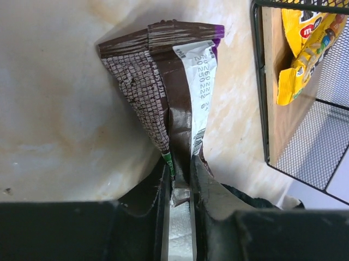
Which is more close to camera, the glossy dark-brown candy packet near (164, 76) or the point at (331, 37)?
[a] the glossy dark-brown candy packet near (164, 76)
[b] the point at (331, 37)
a
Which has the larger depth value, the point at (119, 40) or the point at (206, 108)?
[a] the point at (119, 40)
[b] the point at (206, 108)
b
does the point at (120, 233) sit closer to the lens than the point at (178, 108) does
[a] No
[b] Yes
b
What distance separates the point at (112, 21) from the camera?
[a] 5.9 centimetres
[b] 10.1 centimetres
b
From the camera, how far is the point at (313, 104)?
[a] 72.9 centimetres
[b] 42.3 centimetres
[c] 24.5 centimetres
b
